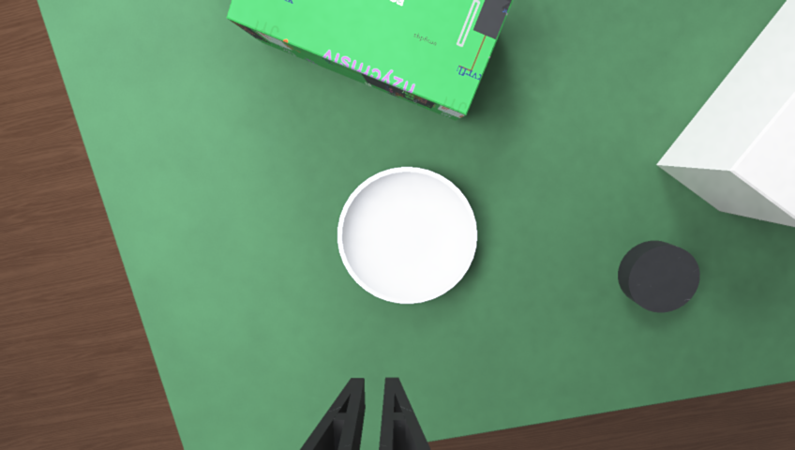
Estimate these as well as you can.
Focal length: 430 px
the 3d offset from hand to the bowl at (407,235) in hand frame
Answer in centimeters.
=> 1.1 centimetres right; 0.2 centimetres up; 20.5 centimetres forward
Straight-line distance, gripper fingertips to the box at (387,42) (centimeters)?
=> 19.8 centimetres
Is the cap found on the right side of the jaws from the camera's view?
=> yep
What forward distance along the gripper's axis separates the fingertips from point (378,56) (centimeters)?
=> 14.9 centimetres
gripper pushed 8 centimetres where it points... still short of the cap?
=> yep
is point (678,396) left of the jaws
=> nope
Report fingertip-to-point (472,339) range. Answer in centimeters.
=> 23.3 centimetres
